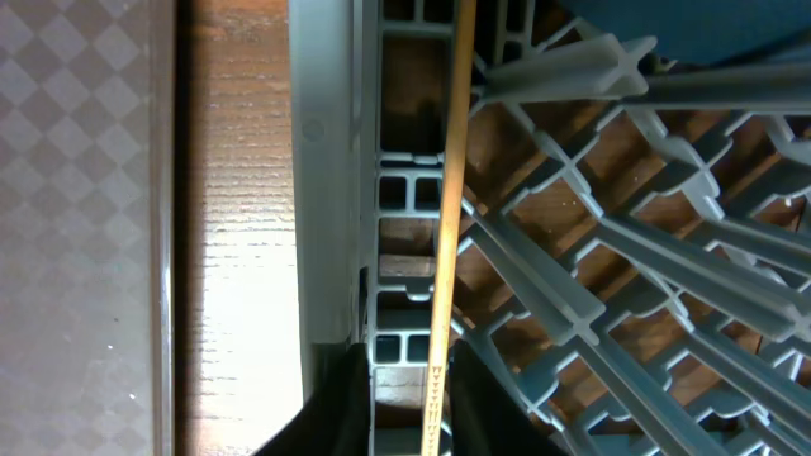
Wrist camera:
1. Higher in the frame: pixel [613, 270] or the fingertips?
Pixel [613, 270]
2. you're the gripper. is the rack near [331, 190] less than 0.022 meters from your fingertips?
No
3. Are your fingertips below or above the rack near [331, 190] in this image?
Below
